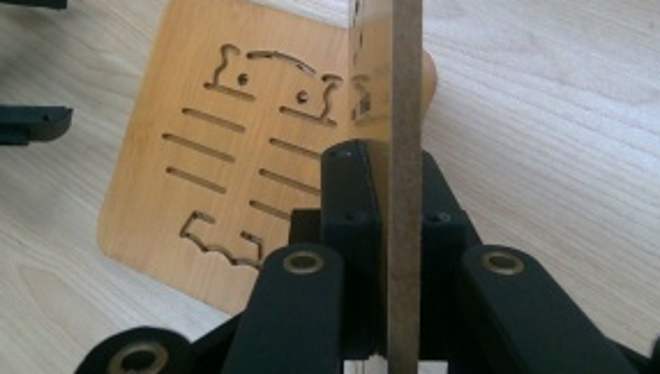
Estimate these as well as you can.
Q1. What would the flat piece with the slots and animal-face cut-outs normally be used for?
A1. Probably resting hot pots or dishes on

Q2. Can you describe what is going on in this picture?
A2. A black gripper is holding a thin, flat panel upright, so it is seen mostly from its edge. Behind it, a tan wooden piece with rounded corners, slots and cut-out shapes lies on a pale wood-grain surface.

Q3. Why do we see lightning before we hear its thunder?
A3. Light travels through air much faster than sound does.

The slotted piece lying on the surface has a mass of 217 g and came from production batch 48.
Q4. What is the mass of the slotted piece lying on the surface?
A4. 217 g

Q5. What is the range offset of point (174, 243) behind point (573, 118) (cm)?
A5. 4.3 centimetres

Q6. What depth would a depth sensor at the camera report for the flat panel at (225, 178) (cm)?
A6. 23.4 centimetres

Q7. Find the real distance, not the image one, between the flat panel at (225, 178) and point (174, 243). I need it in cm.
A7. 4.1 centimetres

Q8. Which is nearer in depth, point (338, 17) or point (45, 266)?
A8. point (338, 17)

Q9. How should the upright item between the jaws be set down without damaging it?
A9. Keep a steady grip, lower it slowly, and support it so it doesn't fall over when released.

